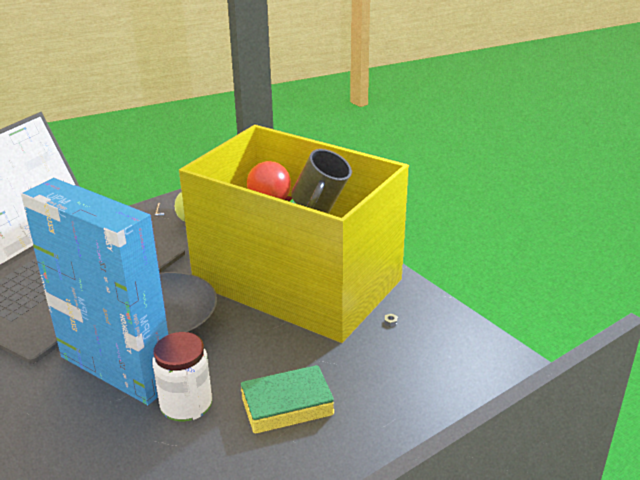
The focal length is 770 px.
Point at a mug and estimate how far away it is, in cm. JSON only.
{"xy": [319, 184], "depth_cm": 115.8}
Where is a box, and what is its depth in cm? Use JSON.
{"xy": [99, 283], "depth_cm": 100.4}
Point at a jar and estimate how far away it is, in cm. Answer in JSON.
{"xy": [182, 376], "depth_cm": 100.4}
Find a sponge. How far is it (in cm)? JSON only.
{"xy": [287, 399], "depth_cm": 104.5}
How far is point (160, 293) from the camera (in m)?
1.029
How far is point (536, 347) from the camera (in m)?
2.109
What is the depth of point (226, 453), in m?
1.005
